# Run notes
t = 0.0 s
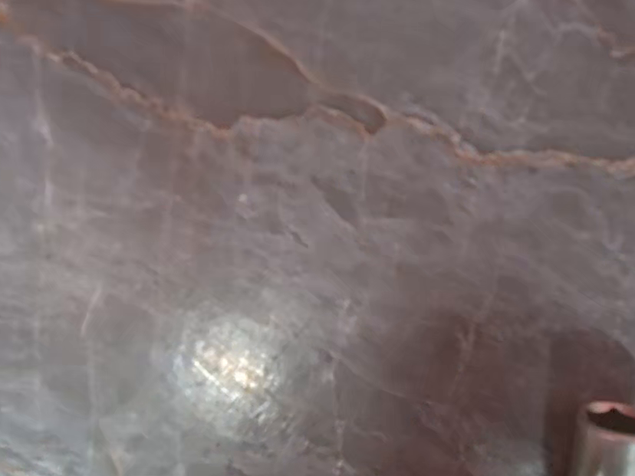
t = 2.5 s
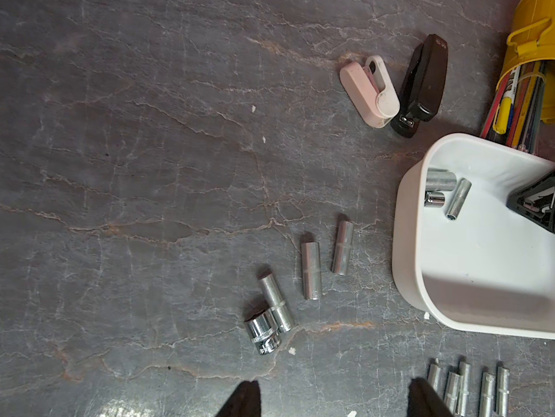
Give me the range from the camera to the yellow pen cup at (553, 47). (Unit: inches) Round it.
11 inches.
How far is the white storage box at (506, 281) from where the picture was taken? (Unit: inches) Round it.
Estimated at 12 inches.
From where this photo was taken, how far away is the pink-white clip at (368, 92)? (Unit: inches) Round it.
About 12 inches.
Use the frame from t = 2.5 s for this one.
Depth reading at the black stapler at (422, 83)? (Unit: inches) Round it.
Roughly 11 inches.
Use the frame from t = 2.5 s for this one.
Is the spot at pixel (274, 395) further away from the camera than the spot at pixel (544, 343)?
no
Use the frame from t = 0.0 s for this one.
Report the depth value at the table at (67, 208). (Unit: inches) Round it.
About 4 inches from the camera.
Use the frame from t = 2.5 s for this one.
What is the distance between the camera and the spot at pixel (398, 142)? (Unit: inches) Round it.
13 inches, roughly.
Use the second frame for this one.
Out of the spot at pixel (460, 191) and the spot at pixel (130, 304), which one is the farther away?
Looks like the spot at pixel (460, 191).
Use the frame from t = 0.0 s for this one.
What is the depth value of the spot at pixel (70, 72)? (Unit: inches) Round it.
That's 4 inches.
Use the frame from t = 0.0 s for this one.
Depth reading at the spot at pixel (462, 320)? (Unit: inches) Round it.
About 4 inches.
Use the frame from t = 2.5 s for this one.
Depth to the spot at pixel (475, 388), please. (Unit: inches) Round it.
The spot at pixel (475, 388) sits about 11 inches away.
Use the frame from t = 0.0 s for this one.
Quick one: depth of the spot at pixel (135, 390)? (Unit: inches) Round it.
It's roughly 4 inches from the lens.
